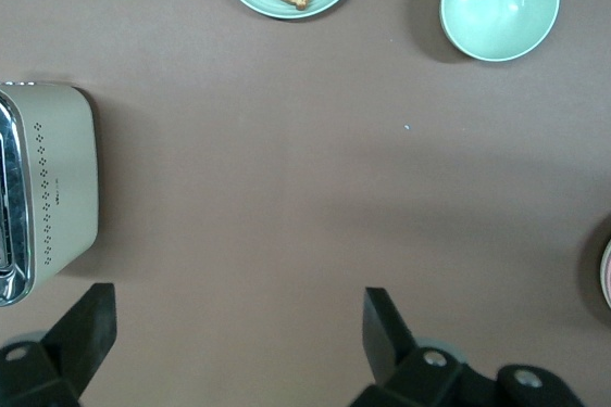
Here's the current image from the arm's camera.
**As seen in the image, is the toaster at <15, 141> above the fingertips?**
yes

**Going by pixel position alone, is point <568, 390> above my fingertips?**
no

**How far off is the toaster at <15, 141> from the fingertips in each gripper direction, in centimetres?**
25.8 left, 4.7 up, 28.7 forward

